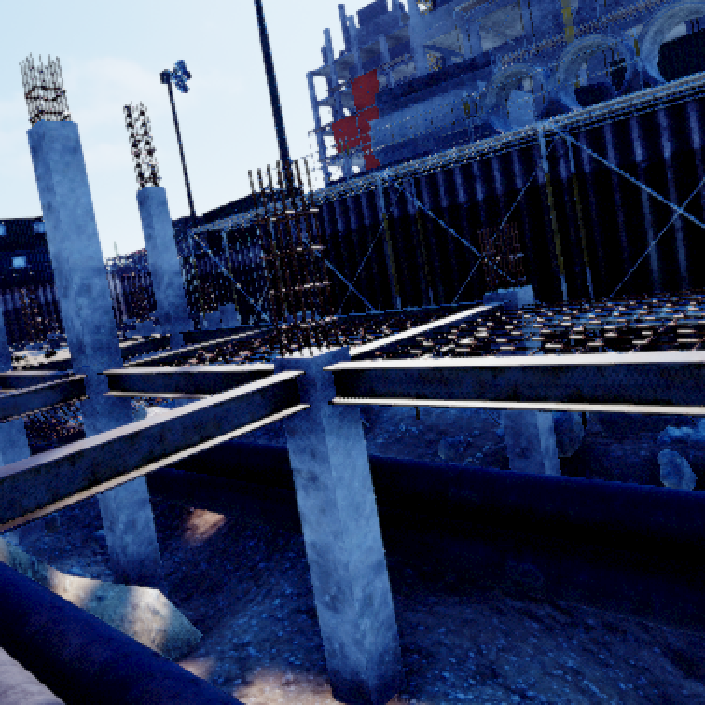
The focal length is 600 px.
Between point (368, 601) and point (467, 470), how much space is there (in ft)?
8.08

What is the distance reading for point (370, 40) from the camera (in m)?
73.8

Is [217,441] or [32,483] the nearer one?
[32,483]

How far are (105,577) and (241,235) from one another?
23961 millimetres

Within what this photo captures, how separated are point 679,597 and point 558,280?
8.64 meters

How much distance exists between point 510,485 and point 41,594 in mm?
5893

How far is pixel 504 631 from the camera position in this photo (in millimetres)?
8232

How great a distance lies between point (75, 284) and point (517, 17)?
40.5 metres

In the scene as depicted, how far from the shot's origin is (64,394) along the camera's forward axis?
9338 mm

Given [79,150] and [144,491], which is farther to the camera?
[144,491]

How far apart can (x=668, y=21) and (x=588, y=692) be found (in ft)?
41.1

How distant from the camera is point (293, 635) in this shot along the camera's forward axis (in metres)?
8.66

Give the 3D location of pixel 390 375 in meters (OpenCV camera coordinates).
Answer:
(0.35, 0.21, 5.98)

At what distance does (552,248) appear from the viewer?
45.8 ft

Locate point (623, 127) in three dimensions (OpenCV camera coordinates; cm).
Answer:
(556, -471, 1262)

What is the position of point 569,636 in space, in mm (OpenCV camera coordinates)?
(2784, 3677, 8457)

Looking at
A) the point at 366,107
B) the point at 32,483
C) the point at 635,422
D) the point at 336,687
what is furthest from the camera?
the point at 366,107

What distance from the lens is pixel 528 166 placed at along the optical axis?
14.0 meters

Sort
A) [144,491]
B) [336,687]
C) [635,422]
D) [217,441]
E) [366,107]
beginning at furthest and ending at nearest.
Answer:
[366,107], [635,422], [144,491], [336,687], [217,441]

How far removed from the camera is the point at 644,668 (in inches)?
325

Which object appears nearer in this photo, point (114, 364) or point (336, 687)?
point (336, 687)

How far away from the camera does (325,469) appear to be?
21.1ft

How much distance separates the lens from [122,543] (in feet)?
32.3
